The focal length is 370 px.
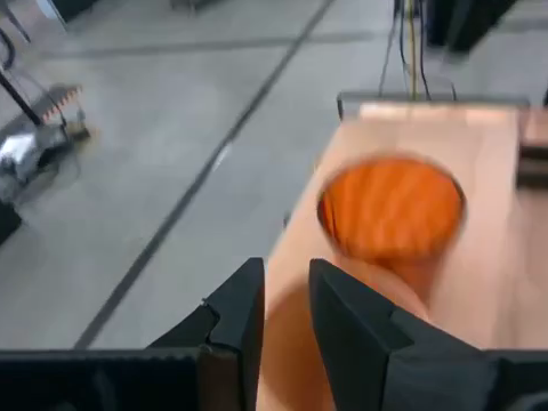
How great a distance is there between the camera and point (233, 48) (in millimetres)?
3218

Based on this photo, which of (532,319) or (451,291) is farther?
(532,319)

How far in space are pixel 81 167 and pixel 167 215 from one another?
101.7cm

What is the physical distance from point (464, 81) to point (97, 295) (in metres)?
2.223

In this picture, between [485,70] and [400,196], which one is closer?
[400,196]

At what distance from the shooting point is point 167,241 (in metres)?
1.850

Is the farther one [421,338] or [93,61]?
[93,61]

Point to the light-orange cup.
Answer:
[295,347]

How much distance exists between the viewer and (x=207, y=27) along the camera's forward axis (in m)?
3.708

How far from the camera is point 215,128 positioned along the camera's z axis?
242.8 centimetres

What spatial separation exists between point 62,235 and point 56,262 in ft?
0.642

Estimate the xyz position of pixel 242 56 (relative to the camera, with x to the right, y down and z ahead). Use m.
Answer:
(-0.263, -1.225, 3.040)

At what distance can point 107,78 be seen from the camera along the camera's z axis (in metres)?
3.505

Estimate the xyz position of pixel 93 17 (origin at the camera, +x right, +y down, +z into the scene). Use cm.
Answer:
(-249.2, -258.4, 493.6)

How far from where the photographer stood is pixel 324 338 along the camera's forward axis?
0.087m

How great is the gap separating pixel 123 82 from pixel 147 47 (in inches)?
27.29

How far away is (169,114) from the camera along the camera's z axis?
8.878 feet

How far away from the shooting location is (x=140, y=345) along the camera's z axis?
59.34 inches
